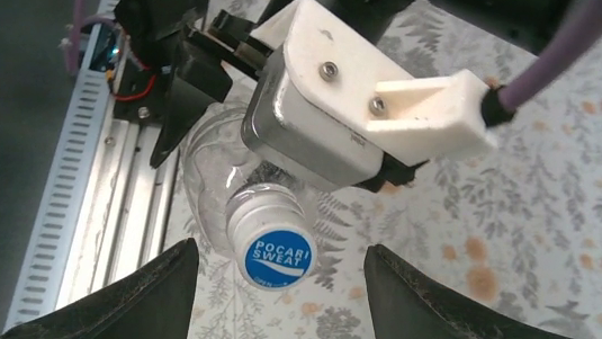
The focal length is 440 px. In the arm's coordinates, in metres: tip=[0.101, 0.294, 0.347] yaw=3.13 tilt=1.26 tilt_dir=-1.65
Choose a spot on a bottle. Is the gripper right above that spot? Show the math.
Bottle: pixel (253, 211)
Where the gripper would land: (275, 257)
Error right in the image ≈ -0.008 m
Error up in the image ≈ 0.016 m
Image right, in the arm's axes = (cos(yaw), sin(yaw)) = (cos(3.13), sin(3.13)) = (-1.000, 0.012)
Image up, in the arm's axes = (-sin(yaw), cos(yaw)) = (-0.012, -1.000)
Move = error right × image right + error up × image up = -0.008 × (-1.000, 0.012) + 0.016 × (-0.012, -1.000) = (0.008, -0.016) m
Target = tip + move = (0.101, 0.294) + (0.008, -0.016) = (0.109, 0.278) m
Length of the move = √(0.008² + (-0.016)²) = 0.018 m
Lined up (within 0.02 m)? 0.018 < 0.02, so yes
